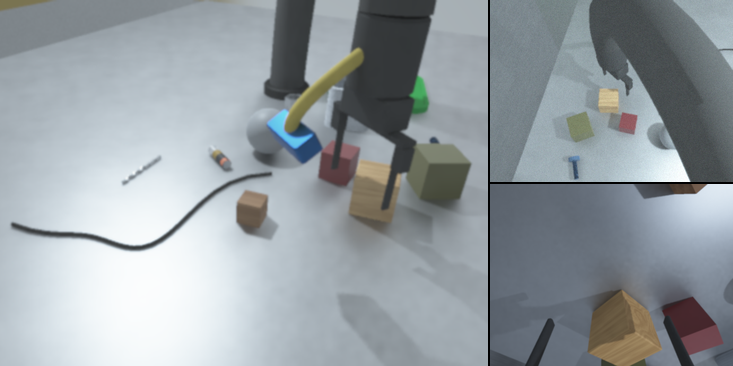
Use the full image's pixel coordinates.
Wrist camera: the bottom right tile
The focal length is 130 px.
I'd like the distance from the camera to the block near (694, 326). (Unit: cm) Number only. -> 13.2
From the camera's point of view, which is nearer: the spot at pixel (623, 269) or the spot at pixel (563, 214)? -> spot at pixel (563, 214)
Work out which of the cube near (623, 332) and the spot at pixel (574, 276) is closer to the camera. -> cube near (623, 332)
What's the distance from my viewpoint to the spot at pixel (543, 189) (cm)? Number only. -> 9.8
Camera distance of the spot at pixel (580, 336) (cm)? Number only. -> 19.1
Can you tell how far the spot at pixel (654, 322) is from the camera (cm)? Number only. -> 18.0
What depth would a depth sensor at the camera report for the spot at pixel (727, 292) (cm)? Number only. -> 15.6
